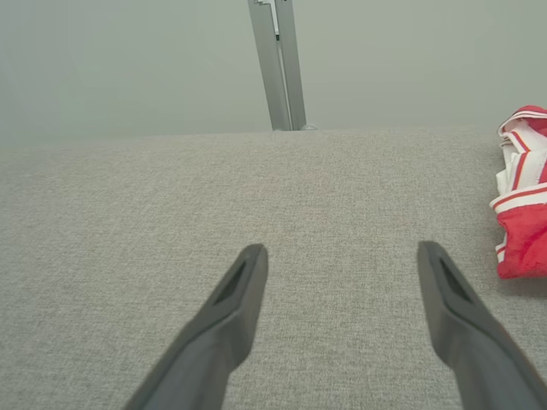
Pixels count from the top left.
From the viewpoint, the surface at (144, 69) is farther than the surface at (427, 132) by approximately 39 centimeters.
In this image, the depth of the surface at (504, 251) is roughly 19 centimeters.
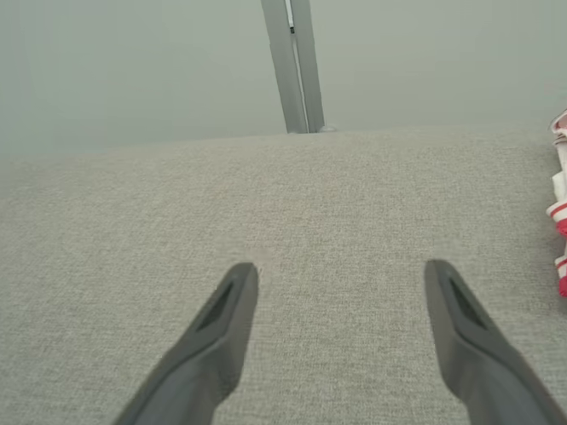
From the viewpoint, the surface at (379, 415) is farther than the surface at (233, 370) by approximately 9 centimeters.
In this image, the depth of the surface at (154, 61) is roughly 77 centimeters.
